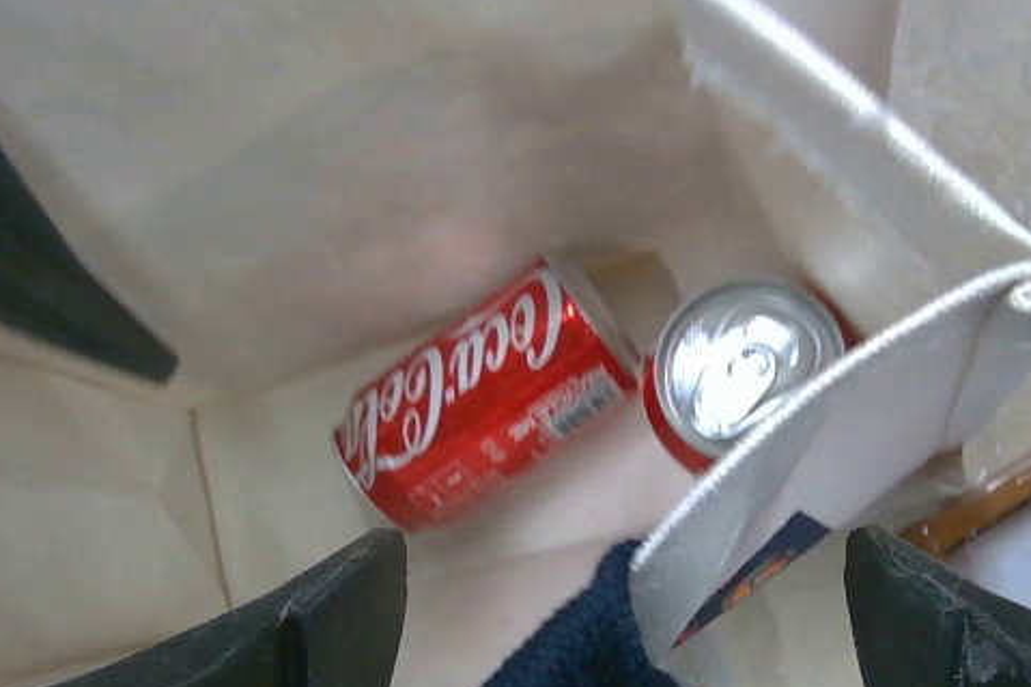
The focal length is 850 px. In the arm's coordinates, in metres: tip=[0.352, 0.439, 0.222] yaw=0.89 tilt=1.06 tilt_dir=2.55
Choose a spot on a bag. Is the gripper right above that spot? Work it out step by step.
Bag: at (295, 162)
Going straight down, the gripper lands at: (703, 569)
Gap right in the image ≈ -0.113 m
Gap up in the image ≈ 0.118 m
Image right, in the arm's axes = (cos(yaw), sin(yaw)) = (cos(0.89), sin(0.89)) = (0.629, 0.777)
Image up, in the arm's axes = (-sin(yaw), cos(yaw)) = (-0.777, 0.629)
Move = gap right · image right + gap up · image up = -0.113 · (0.629, 0.777) + 0.118 · (-0.777, 0.629) = (-0.163, -0.014) m
Target = tip + move = (0.352, 0.439) + (-0.163, -0.014) = (0.189, 0.425) m
Distance to move = √((-0.163)² + (-0.014)²) = 0.164 m
Lined up (within 0.02 m)? 0.164 ≥ 0.02, so no
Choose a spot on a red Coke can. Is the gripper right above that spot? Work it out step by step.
Red Coke can: at (539, 360)
Going straight down, the gripper lands at: (703, 569)
Gap right in the image ≈ -0.054 m
Gap up in the image ≈ 0.073 m
Image right, in the arm's axes = (cos(yaw), sin(yaw)) = (cos(0.89), sin(0.89)) = (0.629, 0.777)
Image up, in the arm's axes = (-sin(yaw), cos(yaw)) = (-0.777, 0.629)
Move = gap right · image right + gap up · image up = -0.054 · (0.629, 0.777) + 0.073 · (-0.777, 0.629) = (-0.091, 0.004) m
Target = tip + move = (0.352, 0.439) + (-0.091, 0.004) = (0.261, 0.443) m
Distance to move = √((-0.091)² + 0.004²) = 0.091 m
Lined up (within 0.02 m)? 0.091 ≥ 0.02, so no
